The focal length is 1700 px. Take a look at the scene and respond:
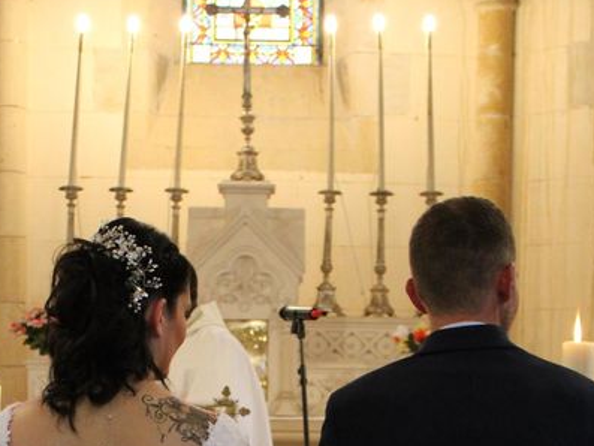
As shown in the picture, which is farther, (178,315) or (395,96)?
(395,96)

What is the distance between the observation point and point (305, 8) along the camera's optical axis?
31.5ft

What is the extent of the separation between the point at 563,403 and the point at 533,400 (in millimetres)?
42

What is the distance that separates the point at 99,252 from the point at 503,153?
6304 mm

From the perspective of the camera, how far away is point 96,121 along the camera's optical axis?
904 cm

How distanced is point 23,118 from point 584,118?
2905mm

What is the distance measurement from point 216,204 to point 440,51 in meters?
1.46

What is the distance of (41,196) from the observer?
8937mm

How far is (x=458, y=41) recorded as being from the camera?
9182 mm

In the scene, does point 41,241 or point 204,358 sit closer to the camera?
point 204,358

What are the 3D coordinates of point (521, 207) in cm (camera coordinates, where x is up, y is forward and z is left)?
(8, 891, -117)

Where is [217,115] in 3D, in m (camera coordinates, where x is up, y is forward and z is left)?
(0.58, 9.24, 0.43)

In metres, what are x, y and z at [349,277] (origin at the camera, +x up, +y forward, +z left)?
(-0.29, 9.06, -0.28)

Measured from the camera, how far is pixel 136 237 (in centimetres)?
277

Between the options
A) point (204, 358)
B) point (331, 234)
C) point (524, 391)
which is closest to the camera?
point (524, 391)

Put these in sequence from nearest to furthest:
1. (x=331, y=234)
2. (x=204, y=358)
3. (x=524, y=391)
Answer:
1. (x=524, y=391)
2. (x=204, y=358)
3. (x=331, y=234)

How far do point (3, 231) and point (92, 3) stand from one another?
4.44ft

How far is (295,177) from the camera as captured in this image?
30.1ft

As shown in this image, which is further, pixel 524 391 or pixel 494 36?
pixel 494 36

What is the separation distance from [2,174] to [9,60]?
0.60 meters

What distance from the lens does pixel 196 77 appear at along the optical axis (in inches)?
368

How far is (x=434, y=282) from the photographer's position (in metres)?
2.42

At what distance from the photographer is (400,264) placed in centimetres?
901
